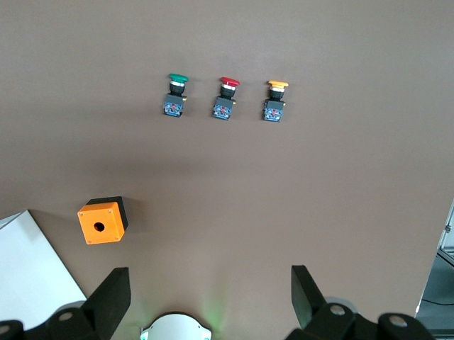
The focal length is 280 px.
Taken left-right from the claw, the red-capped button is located 0.016 m right.
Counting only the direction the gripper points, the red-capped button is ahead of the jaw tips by 0.378 m.
